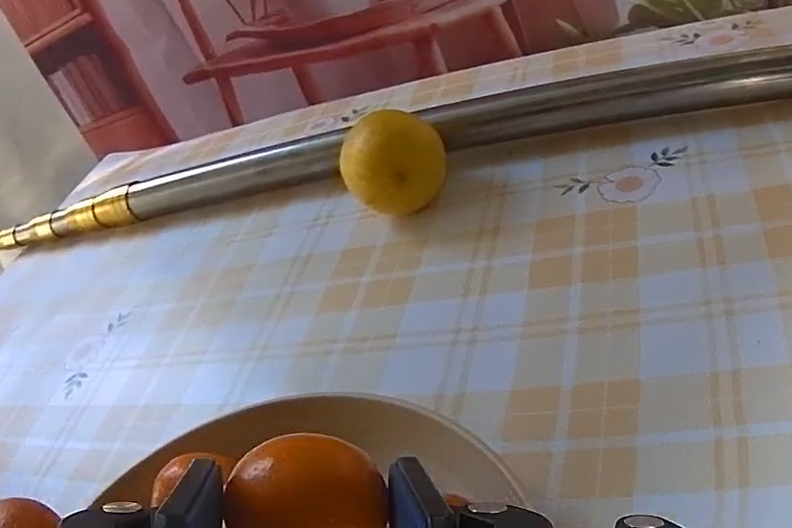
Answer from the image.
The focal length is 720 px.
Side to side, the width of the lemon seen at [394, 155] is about 0.055 m.
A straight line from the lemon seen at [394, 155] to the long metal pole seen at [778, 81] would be 0.206 m long.
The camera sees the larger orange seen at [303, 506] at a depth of 0.128 m.
